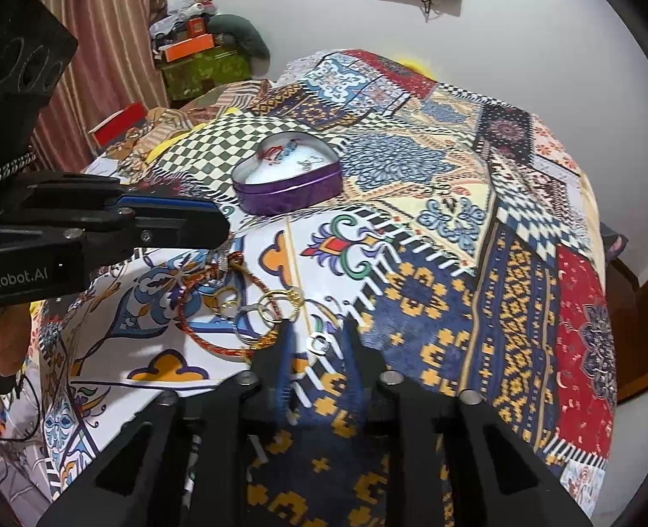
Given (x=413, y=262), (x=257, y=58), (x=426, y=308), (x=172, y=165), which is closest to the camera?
(x=426, y=308)

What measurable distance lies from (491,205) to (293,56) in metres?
1.607

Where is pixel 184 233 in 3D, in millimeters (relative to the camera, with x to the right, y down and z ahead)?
(-57, -12, 96)

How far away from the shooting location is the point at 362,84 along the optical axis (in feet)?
1.491

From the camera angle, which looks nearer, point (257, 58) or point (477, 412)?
point (477, 412)

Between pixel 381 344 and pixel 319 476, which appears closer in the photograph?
pixel 319 476

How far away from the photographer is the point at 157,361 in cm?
10.4

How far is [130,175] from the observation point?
56.5cm

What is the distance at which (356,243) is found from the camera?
161mm

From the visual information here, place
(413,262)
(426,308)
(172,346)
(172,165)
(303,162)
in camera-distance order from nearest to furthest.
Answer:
(172,346) < (426,308) < (413,262) < (303,162) < (172,165)

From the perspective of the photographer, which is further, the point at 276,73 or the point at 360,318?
the point at 276,73

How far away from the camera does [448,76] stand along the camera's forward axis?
93.4 centimetres

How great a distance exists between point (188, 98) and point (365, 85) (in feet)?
4.619

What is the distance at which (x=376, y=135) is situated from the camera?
29.3 centimetres

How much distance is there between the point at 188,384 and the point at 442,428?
0.104 m

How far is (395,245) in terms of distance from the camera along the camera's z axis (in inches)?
6.50

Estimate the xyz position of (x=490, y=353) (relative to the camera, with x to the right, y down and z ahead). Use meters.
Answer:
(0.091, 0.048, 0.115)

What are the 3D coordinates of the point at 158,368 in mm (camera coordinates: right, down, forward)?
(-79, 51, 101)

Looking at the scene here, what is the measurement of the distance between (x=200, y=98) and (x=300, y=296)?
1198mm

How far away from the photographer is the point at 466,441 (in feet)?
0.166

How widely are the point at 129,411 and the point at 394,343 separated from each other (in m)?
0.131

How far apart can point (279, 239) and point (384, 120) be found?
390 millimetres

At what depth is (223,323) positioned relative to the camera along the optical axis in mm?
124
